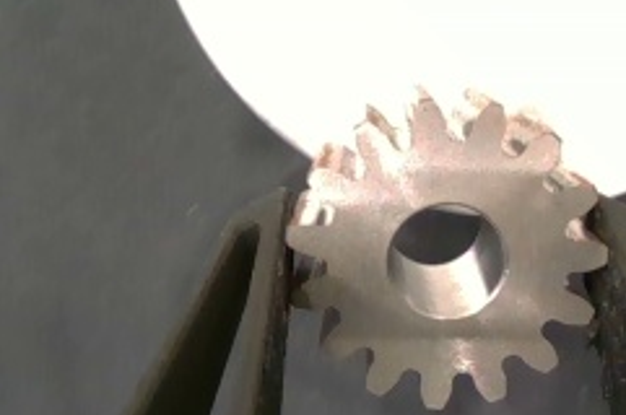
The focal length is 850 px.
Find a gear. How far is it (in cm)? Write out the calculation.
Position in the image: (450, 304)
Edge pixels: (328, 348), (560, 156)
Size in pixels = √((560 − 328)² + (348 − 156)²) = 301 px
Physical size ≈ 4.0 cm
Distance = focal length × physical size / size in pixels = 850 × 4.0 / 301 = 11.3 cm
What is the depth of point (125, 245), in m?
0.178
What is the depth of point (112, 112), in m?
0.172
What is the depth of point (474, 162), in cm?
10.7
